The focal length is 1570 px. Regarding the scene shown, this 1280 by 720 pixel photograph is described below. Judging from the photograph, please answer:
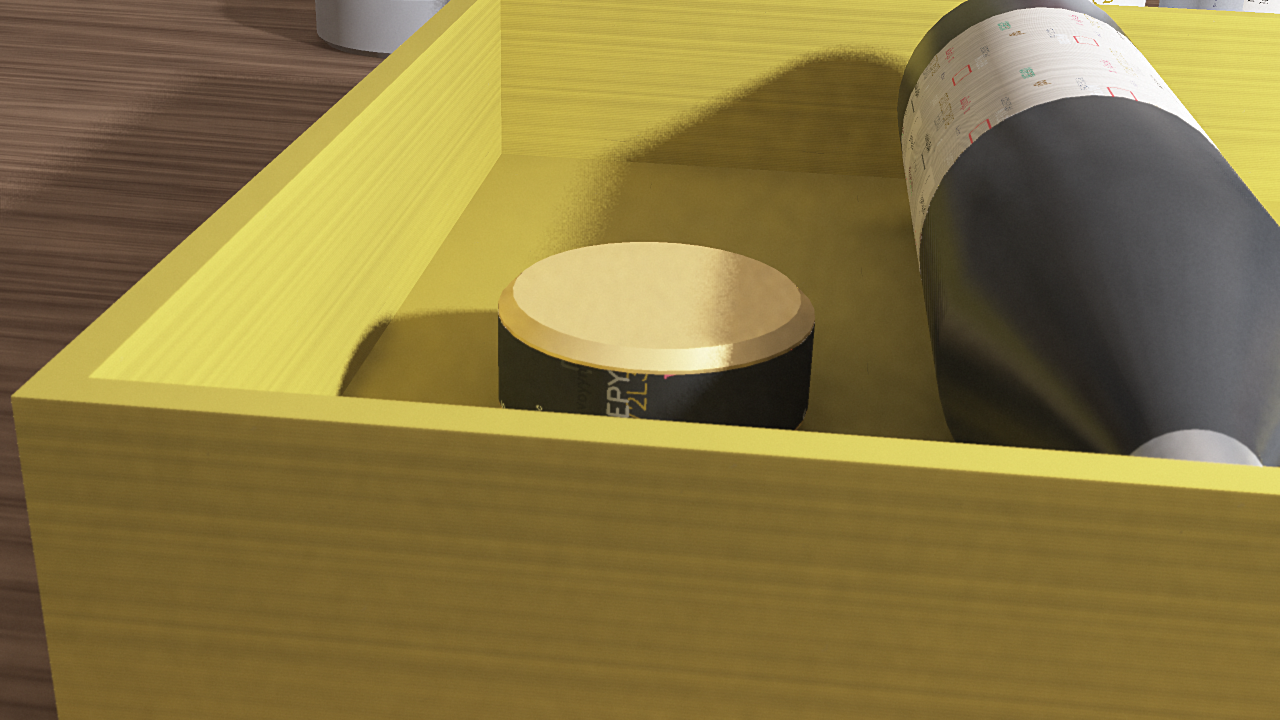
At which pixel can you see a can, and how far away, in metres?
(657, 337), 0.392 metres

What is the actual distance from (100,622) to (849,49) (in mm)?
415

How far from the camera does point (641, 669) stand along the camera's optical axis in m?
0.28

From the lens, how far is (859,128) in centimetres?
62.9

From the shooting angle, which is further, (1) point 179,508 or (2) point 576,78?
(2) point 576,78

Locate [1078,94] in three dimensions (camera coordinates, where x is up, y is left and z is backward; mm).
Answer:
(70, -116, -416)

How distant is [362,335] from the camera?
45.3 cm

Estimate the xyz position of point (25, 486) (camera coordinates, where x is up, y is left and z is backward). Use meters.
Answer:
(-0.022, 0.107, -0.274)

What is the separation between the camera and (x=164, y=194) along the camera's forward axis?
1.963ft

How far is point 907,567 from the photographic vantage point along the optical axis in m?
0.26

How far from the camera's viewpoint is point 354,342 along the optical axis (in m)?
0.45

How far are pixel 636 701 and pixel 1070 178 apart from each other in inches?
6.41

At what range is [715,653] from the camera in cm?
27.2

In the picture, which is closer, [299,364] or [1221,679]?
[1221,679]

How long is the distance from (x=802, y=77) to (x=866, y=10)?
0.118ft

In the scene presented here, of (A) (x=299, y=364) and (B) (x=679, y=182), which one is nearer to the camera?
(A) (x=299, y=364)

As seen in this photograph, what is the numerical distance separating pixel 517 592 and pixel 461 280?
0.26 m

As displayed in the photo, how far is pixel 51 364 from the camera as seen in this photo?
279 millimetres
